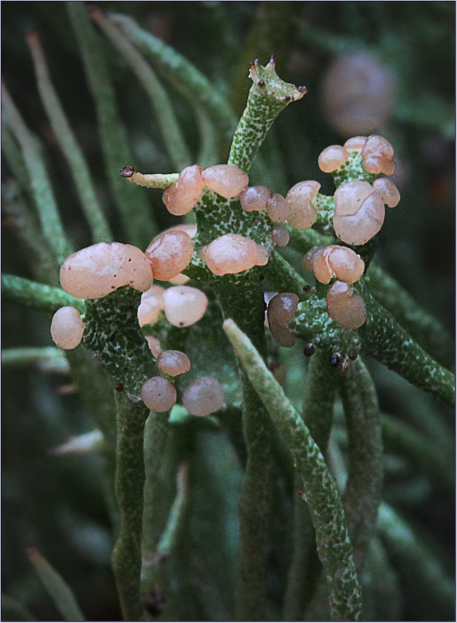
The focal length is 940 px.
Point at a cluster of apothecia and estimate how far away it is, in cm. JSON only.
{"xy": [233, 257], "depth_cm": 3.4}
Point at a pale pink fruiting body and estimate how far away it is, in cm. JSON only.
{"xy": [105, 270], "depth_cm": 3.3}
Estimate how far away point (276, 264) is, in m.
0.038
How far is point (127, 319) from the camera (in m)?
0.036
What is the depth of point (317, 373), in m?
0.041
